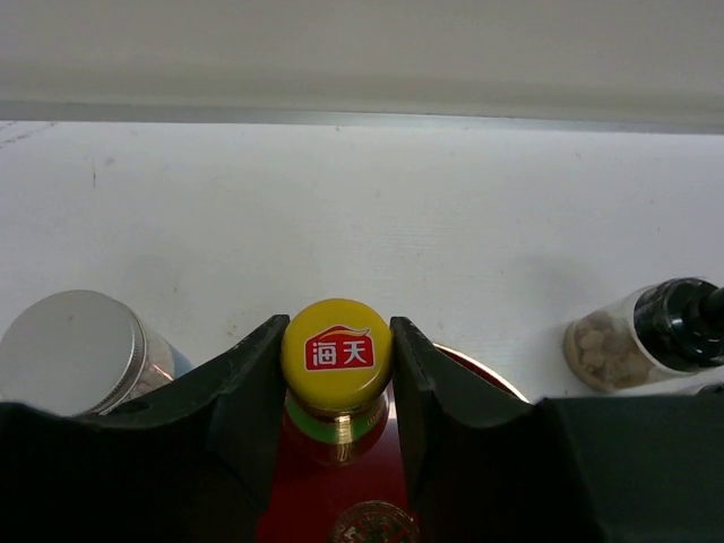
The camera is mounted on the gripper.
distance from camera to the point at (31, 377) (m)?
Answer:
0.185 m
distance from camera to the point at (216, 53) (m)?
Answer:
0.396 m
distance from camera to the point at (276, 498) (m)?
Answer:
0.303 m
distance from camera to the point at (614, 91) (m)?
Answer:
0.459 m
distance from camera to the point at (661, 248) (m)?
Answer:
0.416 m
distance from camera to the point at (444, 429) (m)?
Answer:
0.056 m
